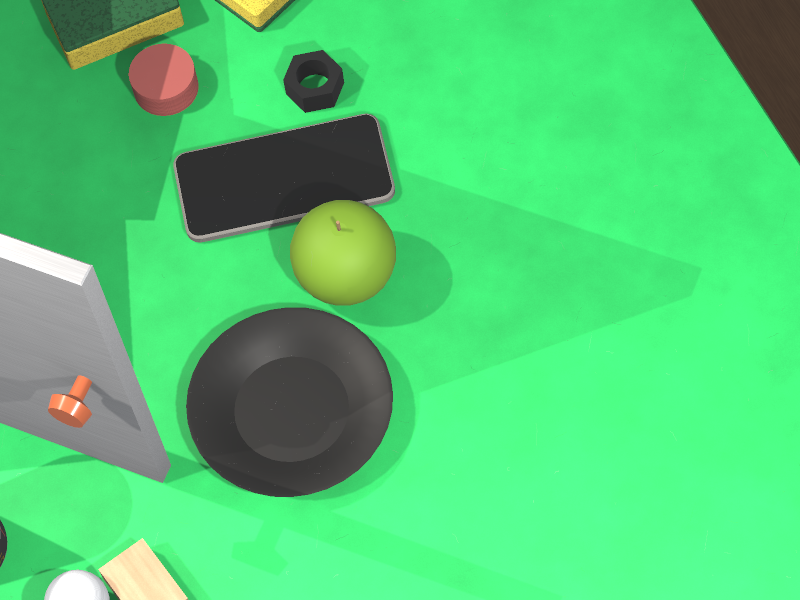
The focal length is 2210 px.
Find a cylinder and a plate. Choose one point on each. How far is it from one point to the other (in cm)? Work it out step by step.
Cylinder: at (163, 79), depth ≈ 163.5 cm
Plate: at (289, 402), depth ≈ 153.2 cm
Difference across the image ≈ 25.4 cm
Depth difference = 163.5 − 153.2 = 10.3 cm
Total distance = √(difference across the image² + depth difference²) = √(25.4² + 10.3²) = 27.4 cm
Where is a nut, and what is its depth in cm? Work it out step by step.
Location: (309, 68)
Opposite edges: (284, 86), (342, 75)
Size in pixels = √((342 − 284)² + (86 − 75)²) = 59 px
Actual size ≈ 4.3 cm
Depth = focal length × actual size / size in pixels = 2210 × 4.3 / 59 = 161.1 cm
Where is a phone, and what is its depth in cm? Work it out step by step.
Location: (281, 176)
Opposite edges: (180, 200), (386, 155)
Size in pixels = √((386 − 180)² + (200 − 155)²) = 211 px
Actual size ≈ 15.3 cm
Depth = focal length × actual size / size in pixels = 2210 × 15.3 / 211 = 160.3 cm
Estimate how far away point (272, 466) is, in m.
1.508
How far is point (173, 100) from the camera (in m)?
1.632
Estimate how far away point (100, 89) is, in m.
1.661
